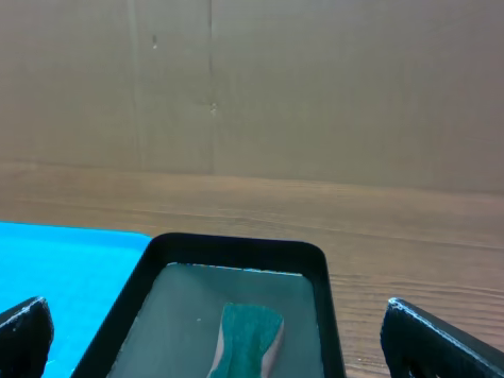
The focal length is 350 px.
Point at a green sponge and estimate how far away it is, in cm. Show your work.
Location: (252, 324)
Endpoints: (218, 340), (276, 354)
Size in the image = sqrt((276 - 218)**2 + (354 - 340)**2) = 60 px
Real size ~ 4.7 cm
Distance = focal length * real size / size in the image = 350 * 4.7 / 60 = 27.4 cm
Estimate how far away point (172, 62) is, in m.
0.595
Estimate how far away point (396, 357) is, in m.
0.087
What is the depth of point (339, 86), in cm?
55.1
